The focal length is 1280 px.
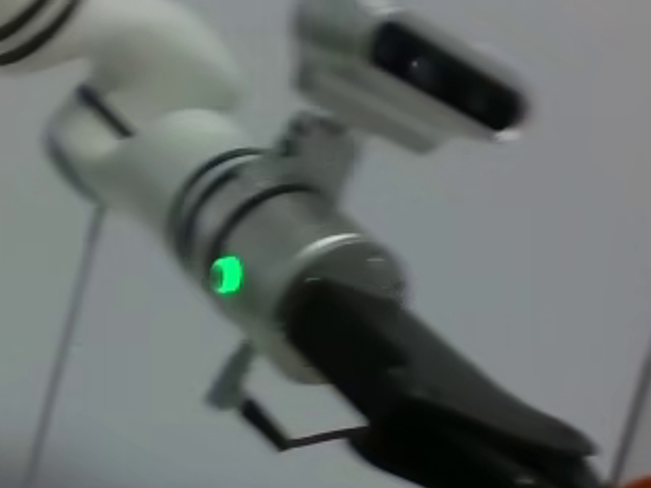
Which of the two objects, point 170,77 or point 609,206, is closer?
point 170,77

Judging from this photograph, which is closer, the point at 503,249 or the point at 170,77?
the point at 170,77

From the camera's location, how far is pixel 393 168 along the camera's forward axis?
90.3cm

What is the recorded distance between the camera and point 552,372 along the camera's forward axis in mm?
964

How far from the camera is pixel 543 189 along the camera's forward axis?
37.00 inches

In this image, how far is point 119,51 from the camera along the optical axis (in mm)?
554

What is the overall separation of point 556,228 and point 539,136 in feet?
0.223

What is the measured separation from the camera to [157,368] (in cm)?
87.2

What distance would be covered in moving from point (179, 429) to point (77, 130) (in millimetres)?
355

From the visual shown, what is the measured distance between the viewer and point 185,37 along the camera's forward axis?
0.567m

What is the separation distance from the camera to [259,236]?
0.517m

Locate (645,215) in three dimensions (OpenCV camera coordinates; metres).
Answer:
(0.233, -0.020, 0.967)

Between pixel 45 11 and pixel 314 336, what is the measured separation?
17.1cm

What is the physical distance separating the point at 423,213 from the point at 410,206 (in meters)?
0.011

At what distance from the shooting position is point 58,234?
0.840m

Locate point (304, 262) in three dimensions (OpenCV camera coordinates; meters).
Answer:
(-0.008, 0.007, 0.501)

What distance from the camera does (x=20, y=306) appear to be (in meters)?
0.838

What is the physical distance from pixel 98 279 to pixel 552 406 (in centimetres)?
35.4

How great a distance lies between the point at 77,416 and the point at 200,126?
36.0 centimetres

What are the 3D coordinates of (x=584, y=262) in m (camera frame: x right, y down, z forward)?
(0.188, 0.014, 0.959)
